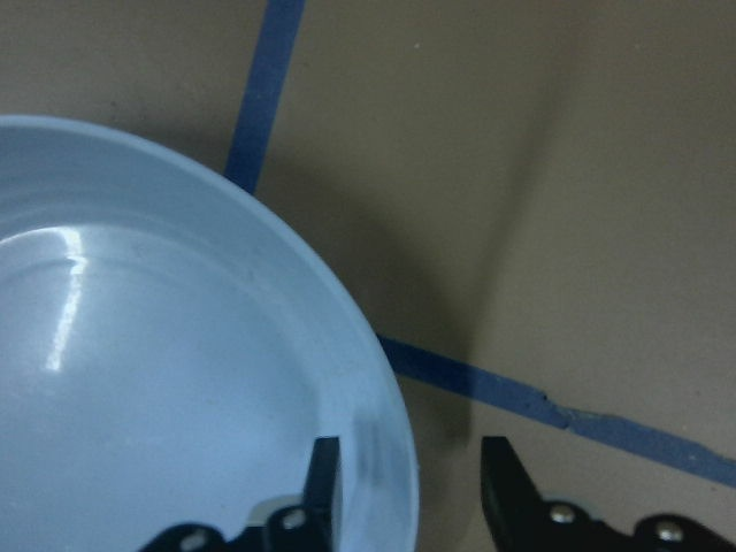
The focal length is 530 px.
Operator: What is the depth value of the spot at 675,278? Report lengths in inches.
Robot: 5.8 in.
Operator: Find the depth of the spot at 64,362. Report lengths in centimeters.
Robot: Maybe 15.9 cm.
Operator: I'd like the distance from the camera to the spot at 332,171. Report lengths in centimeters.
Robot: About 14.9 cm from the camera.
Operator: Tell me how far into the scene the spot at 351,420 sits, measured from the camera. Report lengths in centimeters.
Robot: Close to 15.0 cm.
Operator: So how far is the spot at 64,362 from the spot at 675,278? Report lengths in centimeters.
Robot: Somewhere around 17.7 cm.
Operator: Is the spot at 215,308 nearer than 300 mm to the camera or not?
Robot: yes
